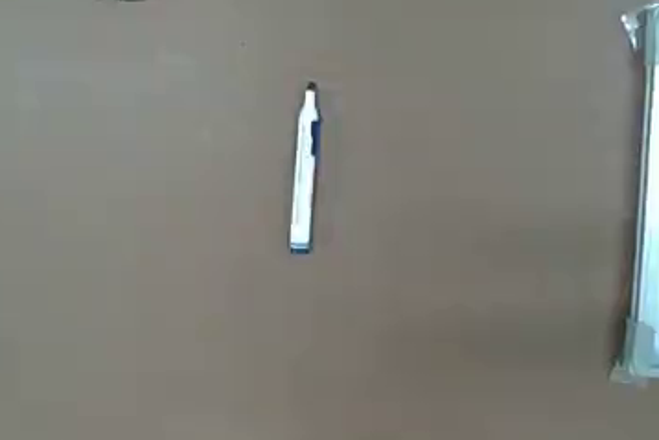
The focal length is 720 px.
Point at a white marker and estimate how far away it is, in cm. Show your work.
Position in the image: (310, 120)
Opposite edges: (300, 251), (312, 84)
Apparent size = sqrt((312 - 300)^2 + (251 - 84)^2) = 167 px
Actual size ≈ 13.4 cm
Depth = focal length * actual size / apparent size = 720 * 13.4 / 167 = 57.8 cm
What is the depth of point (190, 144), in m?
0.584
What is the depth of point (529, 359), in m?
0.595
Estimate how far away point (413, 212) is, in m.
0.584
